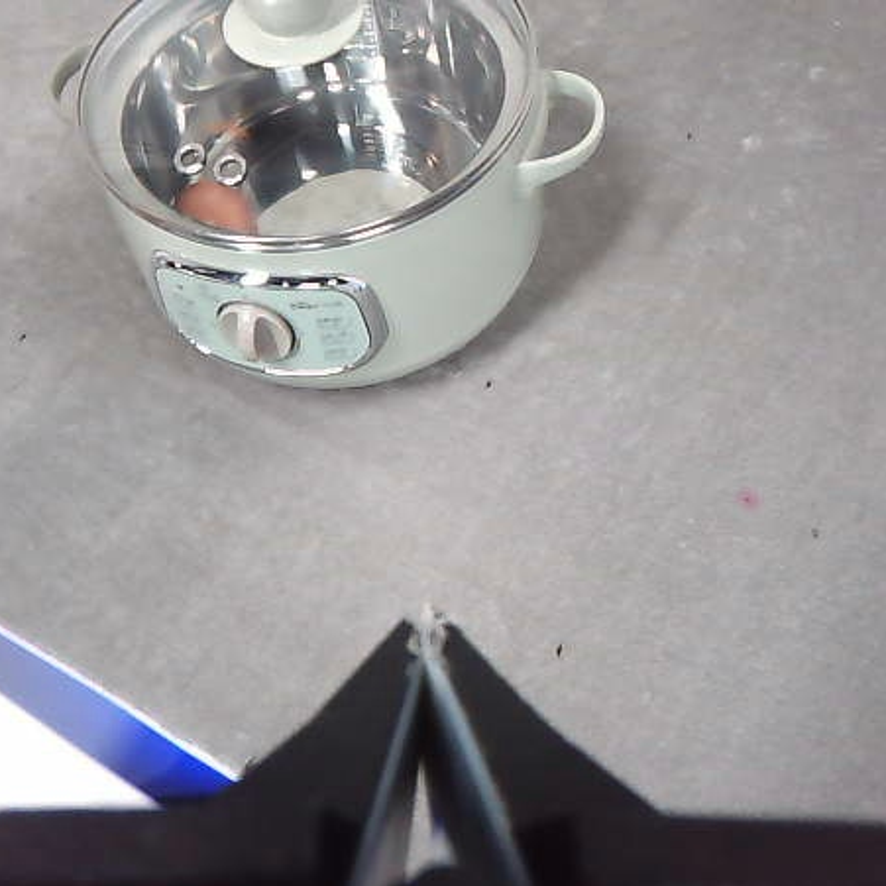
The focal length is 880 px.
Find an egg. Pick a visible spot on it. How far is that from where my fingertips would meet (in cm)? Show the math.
Where the fingertips would meet: at (441, 681), depth: about 12.3 cm
Egg: at (215, 205), depth: about 50.5 cm
Ahead = object depth - fingertip depth = 50.5 - 12.3 = 38.2 cm
Right of the fingertips: about -12.6 cm
Down from the fingertips: about -18.0 cm
Straight-line distance = sqrt(ahead^2 + right^2 + down^2) = sqrt(38.2^2 + (-12.6)^2 + (-18.0)^2) = 44.1 cm
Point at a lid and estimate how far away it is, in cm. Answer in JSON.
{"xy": [329, 152], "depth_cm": 55.8}
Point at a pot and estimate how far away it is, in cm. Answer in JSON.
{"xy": [399, 246], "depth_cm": 41.5}
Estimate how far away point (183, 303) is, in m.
0.453
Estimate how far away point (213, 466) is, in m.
0.508
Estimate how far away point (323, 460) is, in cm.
50.5
